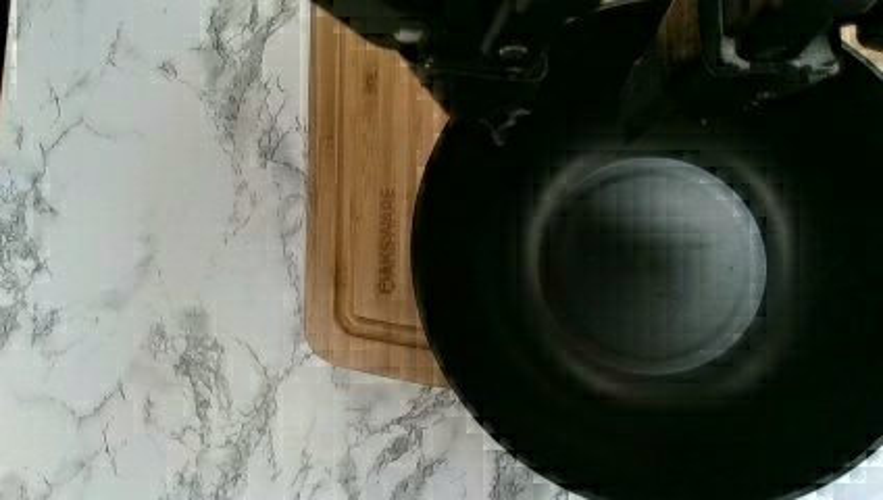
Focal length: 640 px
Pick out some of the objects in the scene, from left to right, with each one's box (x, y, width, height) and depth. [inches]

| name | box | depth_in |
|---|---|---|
| wooden cutting board | [306, 6, 140, 379] | 12.0 |
| black wok | [412, 2, 471, 498] | 10.4 |

